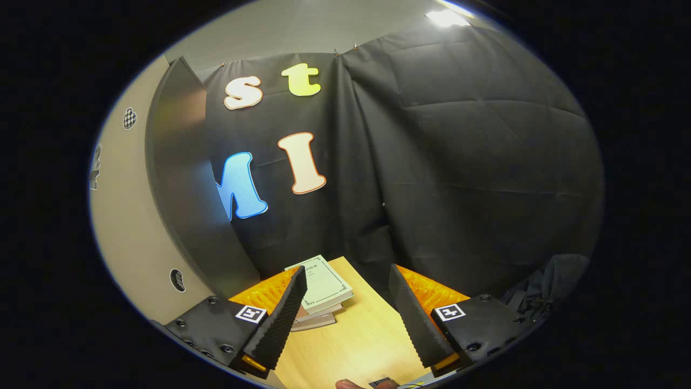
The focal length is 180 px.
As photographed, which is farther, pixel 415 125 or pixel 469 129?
pixel 415 125

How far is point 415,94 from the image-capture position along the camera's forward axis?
534 mm

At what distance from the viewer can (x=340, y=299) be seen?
1.498 feet

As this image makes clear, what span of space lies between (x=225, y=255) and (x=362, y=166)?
2.279ft

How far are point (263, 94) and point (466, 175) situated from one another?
3.120 ft

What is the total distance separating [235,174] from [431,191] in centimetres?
79.6

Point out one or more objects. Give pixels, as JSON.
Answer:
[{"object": "wooden bench", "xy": [356, 335]}, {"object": "cabinet door", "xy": [184, 200]}]

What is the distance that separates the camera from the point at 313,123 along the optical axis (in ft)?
2.441

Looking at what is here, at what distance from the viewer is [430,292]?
93 millimetres

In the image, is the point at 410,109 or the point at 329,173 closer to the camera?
the point at 410,109

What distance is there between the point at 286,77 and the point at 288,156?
0.510 metres

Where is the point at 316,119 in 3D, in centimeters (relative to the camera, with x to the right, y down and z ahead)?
(-14.7, -43.5, 74.5)

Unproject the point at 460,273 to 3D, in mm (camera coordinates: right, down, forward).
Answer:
(521, 385, 592)

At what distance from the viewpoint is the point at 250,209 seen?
0.642 meters

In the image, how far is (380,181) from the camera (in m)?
0.799

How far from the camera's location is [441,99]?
0.468 m

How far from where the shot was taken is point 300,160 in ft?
2.423

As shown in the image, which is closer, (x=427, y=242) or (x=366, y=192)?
(x=427, y=242)
